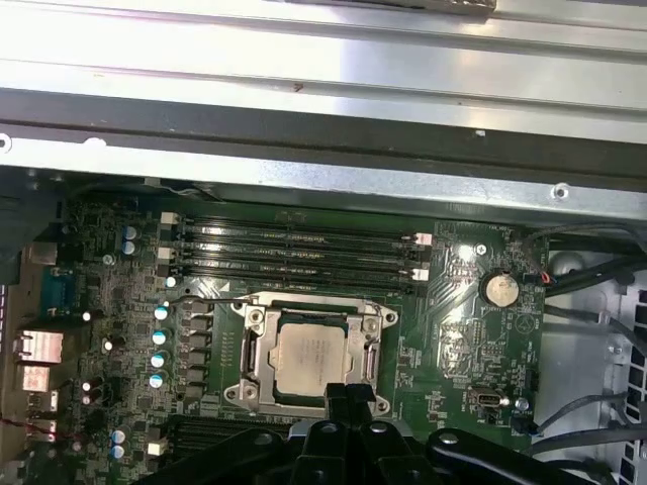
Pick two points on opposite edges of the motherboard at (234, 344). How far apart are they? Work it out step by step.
Actual size ≈ 30.7 cm
Edge pixels: (23, 336), (538, 356)
Size in the image = √((538 − 23)² + (356 − 336)²) = 515 px
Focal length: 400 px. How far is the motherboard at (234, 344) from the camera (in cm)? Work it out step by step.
Distance = focal length × actual size ÷ size in the image = 400 × 30.7 ÷ 515 = 23.8 cm
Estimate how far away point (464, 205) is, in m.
0.104
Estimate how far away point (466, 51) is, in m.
0.276
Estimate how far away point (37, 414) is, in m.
0.235
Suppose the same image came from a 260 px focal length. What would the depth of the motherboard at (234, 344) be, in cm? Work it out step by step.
Distance = focal length × actual size ÷ size in the image = 260 × 30.7 ÷ 515 = 15.5 cm
